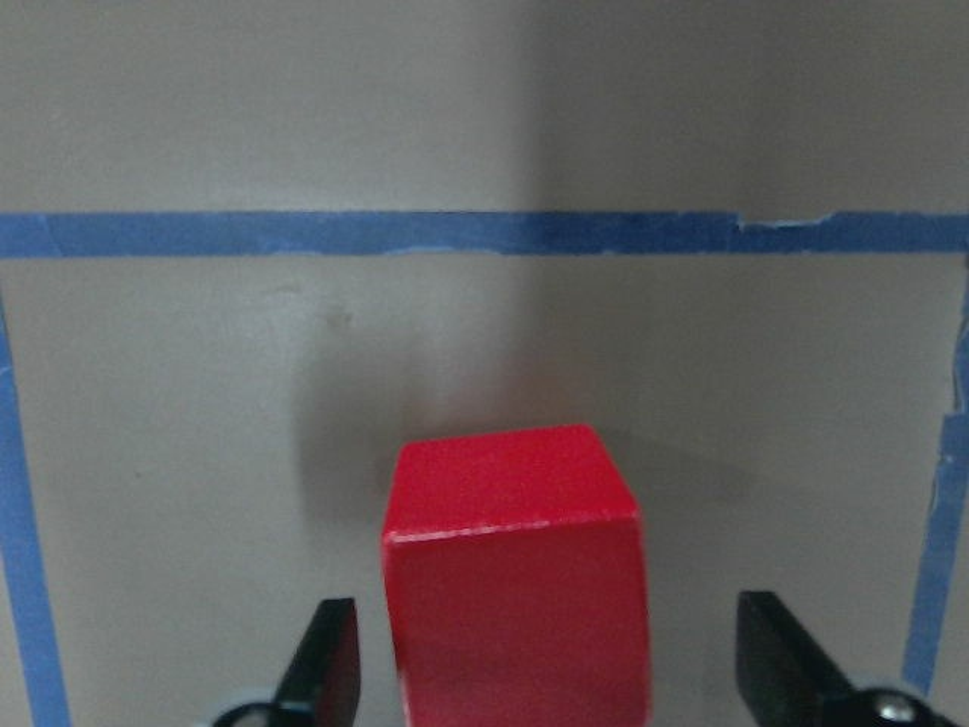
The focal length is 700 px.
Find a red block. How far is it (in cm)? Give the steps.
Pixel: (517, 574)
Edges: (386, 586), (644, 574)
Span in the image = sqrt((644 - 386)^2 + (586 - 574)^2) = 258 px
Actual span: about 4.8 cm
Depth = focal length * actual span / span in the image = 700 * 4.8 / 258 = 13.0 cm
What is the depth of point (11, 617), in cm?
18.0
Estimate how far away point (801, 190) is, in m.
0.165
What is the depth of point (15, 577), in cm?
17.8
